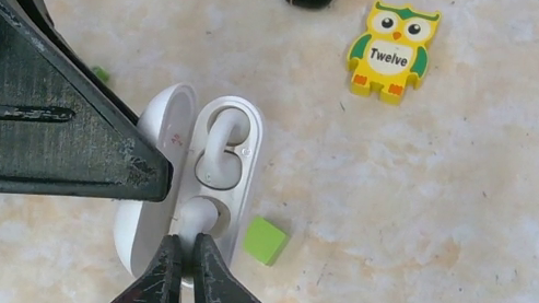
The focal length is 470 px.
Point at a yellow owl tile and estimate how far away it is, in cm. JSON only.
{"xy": [388, 55], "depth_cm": 33.4}
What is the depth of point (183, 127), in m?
0.15
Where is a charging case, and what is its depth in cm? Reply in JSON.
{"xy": [175, 126], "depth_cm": 15.1}
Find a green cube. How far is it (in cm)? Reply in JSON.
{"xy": [266, 239], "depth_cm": 32.2}
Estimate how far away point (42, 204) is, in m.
0.41
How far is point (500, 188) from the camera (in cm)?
31.2
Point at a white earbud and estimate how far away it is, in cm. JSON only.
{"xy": [221, 164], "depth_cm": 15.4}
